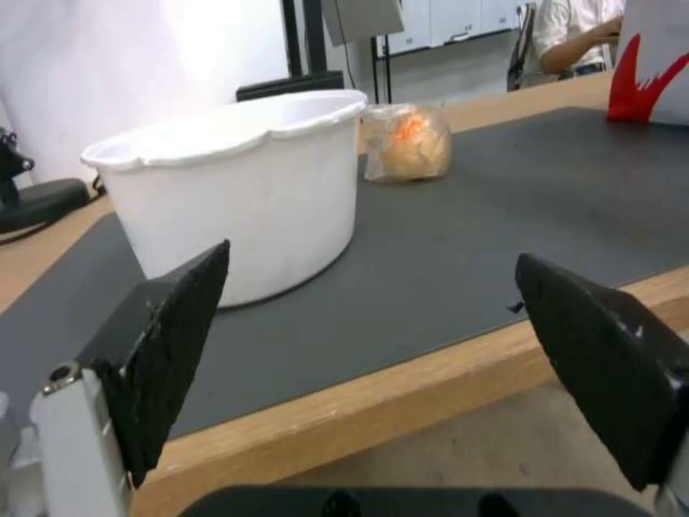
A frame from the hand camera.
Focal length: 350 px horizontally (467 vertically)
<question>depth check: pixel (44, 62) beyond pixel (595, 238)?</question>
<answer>Yes.</answer>
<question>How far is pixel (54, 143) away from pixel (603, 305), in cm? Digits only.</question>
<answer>89.4</answer>
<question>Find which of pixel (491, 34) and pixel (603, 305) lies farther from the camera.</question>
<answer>pixel (491, 34)</answer>
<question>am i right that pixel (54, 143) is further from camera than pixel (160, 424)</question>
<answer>Yes.</answer>
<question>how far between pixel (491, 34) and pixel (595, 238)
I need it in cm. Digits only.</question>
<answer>309.9</answer>
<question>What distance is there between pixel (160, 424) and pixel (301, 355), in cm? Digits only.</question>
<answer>14.0</answer>
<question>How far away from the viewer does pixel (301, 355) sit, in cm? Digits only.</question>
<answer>22.1</answer>
